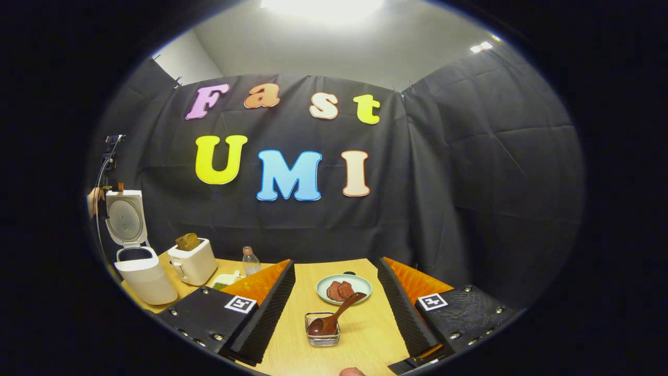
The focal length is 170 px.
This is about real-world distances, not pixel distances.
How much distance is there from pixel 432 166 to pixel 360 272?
743mm

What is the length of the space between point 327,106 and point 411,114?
61.1 cm

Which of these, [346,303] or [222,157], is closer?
[346,303]

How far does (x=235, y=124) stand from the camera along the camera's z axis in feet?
2.564

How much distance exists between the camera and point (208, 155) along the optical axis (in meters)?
0.728

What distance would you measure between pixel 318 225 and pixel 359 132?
674 millimetres

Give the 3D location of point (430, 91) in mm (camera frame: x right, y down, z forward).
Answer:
(671, -789, 831)

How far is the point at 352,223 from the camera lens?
91.5 centimetres

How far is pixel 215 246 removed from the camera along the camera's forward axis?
0.722 meters

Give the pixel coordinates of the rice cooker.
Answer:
[136, 259]

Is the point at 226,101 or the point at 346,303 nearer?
the point at 346,303

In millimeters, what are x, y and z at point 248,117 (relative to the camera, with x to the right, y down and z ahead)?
(-511, -489, 806)

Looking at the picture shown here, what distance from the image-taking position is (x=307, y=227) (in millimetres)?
857

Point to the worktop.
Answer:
(365, 334)

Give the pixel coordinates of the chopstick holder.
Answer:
(324,341)

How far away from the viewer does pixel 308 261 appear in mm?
841

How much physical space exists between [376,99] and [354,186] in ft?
2.562

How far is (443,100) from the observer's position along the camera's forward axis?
0.740 metres

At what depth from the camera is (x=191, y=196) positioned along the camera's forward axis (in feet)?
2.272
